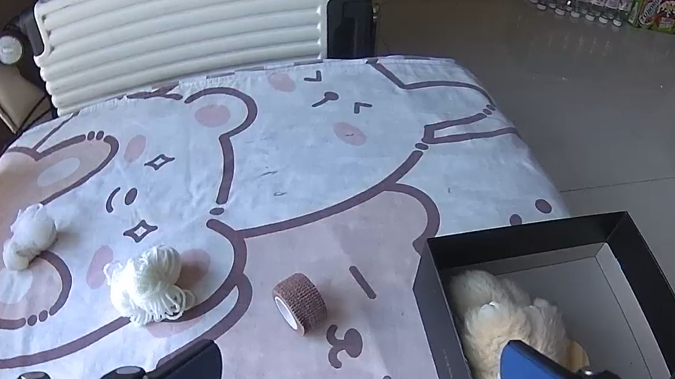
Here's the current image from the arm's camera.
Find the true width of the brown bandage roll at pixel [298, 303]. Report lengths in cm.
It measures about 3.3 centimetres.

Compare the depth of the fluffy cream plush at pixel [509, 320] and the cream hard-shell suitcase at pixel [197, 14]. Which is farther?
The cream hard-shell suitcase.

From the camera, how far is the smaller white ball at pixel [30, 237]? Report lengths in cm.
35.4 centimetres from the camera.

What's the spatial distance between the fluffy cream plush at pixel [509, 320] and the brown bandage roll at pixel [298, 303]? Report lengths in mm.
I get 147 millimetres.

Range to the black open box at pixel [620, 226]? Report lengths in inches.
Estimated at 13.8 inches.

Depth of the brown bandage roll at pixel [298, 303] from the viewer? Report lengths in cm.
The depth is 31.3 centimetres.

